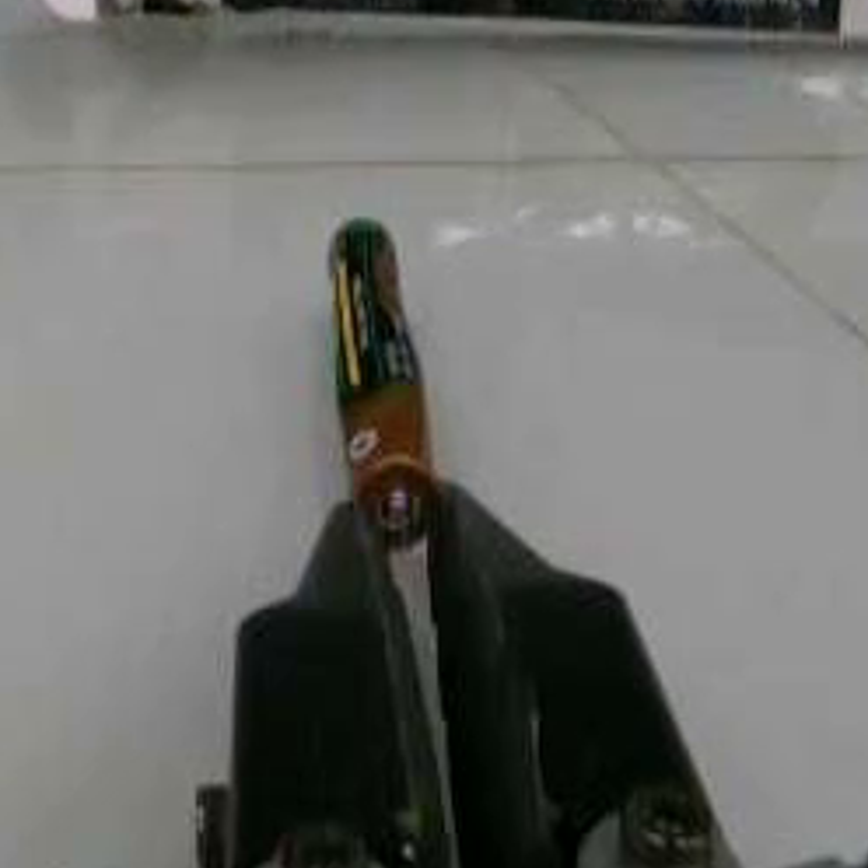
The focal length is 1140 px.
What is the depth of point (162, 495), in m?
0.149
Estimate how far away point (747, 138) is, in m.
0.189
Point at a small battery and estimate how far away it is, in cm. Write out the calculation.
Position in the image: (379, 369)
Endpoints: (355, 221), (401, 543)
Apparent span = √((401 - 355)² + (543 - 221)²) = 325 px
Real span ≈ 4.4 cm
Depth = focal length · real span / apparent span = 1140 · 4.4 / 325 = 15.4 cm
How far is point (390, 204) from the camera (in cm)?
18.4
